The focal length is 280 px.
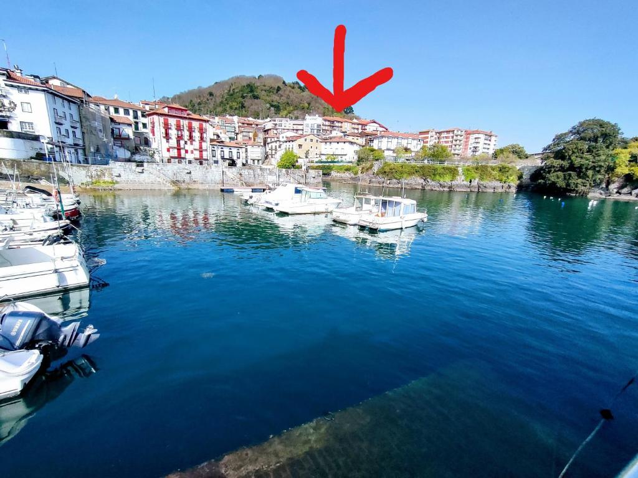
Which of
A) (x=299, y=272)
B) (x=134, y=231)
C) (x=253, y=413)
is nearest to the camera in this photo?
(x=253, y=413)

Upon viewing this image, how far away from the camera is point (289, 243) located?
884 inches

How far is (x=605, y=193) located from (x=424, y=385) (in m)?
90.3

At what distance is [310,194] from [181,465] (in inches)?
1249

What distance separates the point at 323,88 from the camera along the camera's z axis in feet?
16.8

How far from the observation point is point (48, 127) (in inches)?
1703

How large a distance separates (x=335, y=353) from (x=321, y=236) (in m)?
15.9

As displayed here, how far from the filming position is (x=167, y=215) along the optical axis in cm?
3109

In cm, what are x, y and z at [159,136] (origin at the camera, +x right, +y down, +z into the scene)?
(-3571, -2290, 6362)

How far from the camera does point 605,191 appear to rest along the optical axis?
6875cm

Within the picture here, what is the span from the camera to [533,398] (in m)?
7.75

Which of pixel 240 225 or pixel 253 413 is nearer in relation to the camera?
pixel 253 413

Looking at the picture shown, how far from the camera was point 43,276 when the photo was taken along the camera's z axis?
39.7ft

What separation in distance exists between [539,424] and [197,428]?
8.07m

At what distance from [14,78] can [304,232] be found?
53.4m

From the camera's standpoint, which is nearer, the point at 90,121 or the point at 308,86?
the point at 308,86

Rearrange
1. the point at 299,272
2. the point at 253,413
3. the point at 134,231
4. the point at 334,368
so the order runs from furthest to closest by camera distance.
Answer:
1. the point at 134,231
2. the point at 299,272
3. the point at 334,368
4. the point at 253,413

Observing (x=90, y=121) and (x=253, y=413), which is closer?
(x=253, y=413)

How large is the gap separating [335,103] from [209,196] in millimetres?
46021

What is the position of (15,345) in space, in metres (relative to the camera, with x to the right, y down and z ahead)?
(-8.13, 2.85, 7.63)

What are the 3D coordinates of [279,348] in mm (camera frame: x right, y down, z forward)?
(-1318, 3663, 9484)

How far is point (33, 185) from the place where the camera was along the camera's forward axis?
33656 millimetres

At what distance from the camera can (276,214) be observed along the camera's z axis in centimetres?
3456
